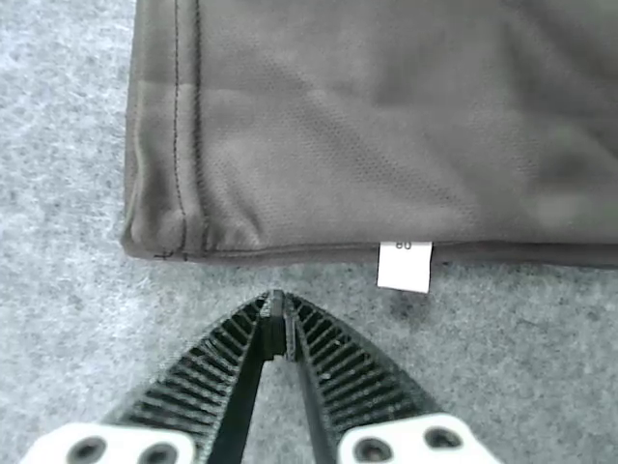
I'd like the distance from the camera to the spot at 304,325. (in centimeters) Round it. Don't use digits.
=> Eleven centimetres.
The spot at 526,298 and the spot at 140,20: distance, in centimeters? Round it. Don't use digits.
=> Fifteen centimetres.
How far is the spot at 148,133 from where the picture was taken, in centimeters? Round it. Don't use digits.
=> Thirteen centimetres.
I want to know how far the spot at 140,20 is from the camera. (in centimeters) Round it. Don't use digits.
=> Fourteen centimetres.
